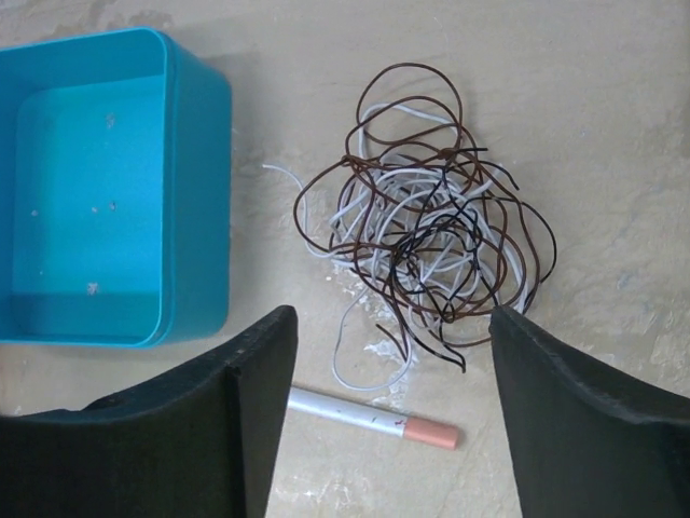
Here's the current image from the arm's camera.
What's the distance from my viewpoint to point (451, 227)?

approximately 23 centimeters

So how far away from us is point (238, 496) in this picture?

approximately 10 centimeters

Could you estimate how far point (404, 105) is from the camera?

approximately 29 centimeters

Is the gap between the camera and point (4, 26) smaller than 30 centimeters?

no

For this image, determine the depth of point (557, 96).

approximately 26 centimeters

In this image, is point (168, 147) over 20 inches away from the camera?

no

